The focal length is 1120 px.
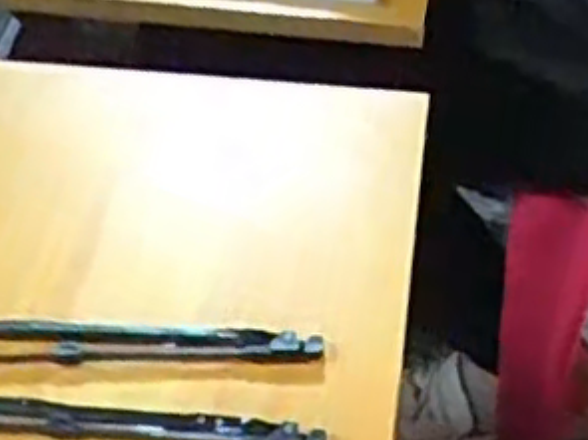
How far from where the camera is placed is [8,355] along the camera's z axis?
0.411m

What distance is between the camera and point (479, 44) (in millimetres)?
649

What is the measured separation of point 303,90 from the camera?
1.607ft

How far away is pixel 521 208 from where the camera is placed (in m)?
0.722

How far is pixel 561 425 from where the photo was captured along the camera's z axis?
0.907m

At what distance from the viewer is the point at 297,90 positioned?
49.0cm

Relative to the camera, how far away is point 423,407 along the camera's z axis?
0.909 meters

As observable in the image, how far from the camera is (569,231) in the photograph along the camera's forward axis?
28.06 inches
